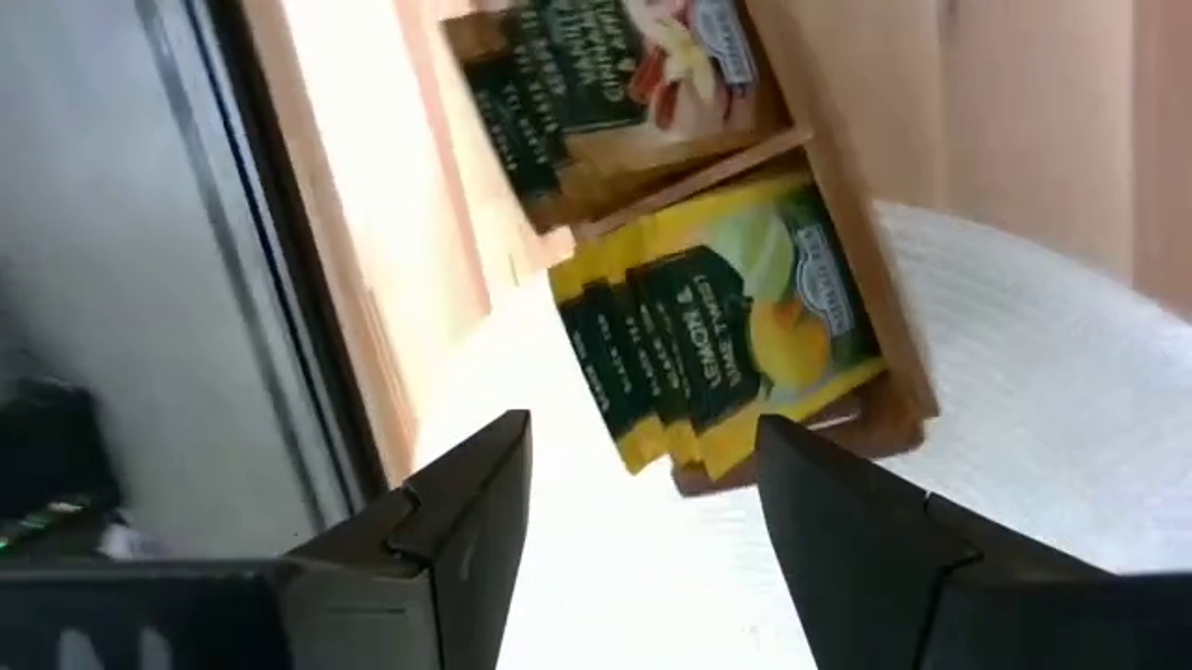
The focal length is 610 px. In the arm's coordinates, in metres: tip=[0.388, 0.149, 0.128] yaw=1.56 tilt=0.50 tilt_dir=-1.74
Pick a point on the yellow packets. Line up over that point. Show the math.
Yellow packets: pixel (717, 345)
Where the gripper would land: (745, 358)
Offset right in the picture ≈ -0.007 m
Offset up in the picture ≈ 0.004 m
Picture right, in the arm's axes = (cos(yaw), sin(yaw)) = (cos(1.56), sin(1.56)) = (0.011, 1.000)
Picture up, in the arm's axes = (-sin(yaw), cos(yaw)) = (-1.000, 0.011)
Move = offset right × picture right + offset up × picture up = -0.007 × (0.011, 1.000) + 0.004 × (-1.000, 0.011) = (-0.004, -0.007) m
New position = tip + move = (0.388, 0.149) + (-0.004, -0.007) = (0.384, 0.142) m
Length of the move = √((-0.004)² + (-0.007)²) = 0.008 m
Lined up before moving (within 0.02 m)? 0.008 < 0.02, so yes
